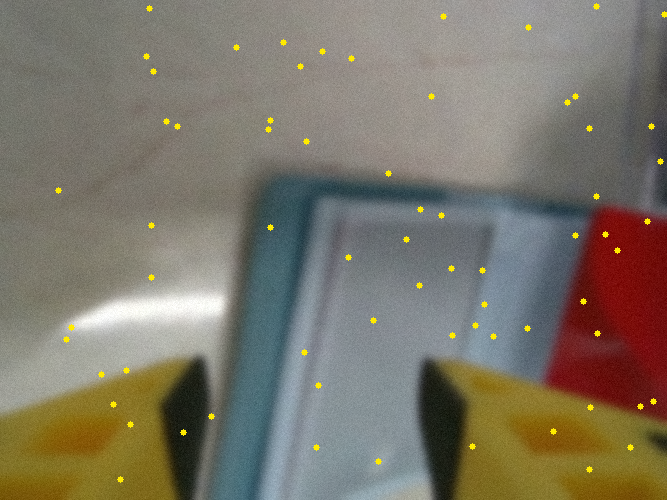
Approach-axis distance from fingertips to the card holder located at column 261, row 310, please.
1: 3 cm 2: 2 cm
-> 1
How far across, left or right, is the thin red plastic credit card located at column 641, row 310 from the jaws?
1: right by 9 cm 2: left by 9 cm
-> 1
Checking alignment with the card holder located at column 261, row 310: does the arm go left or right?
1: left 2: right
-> 1
